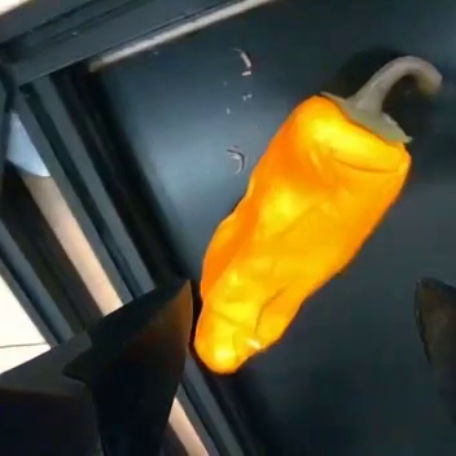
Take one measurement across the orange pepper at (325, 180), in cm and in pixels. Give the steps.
True size ≈ 12.1 cm
Edges: (198, 355), (416, 57)
Size in the image = √((416 - 198)² + (355 - 57)²) = 369 px
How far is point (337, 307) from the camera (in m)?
0.16
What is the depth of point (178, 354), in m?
0.09
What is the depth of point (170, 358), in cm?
8.8
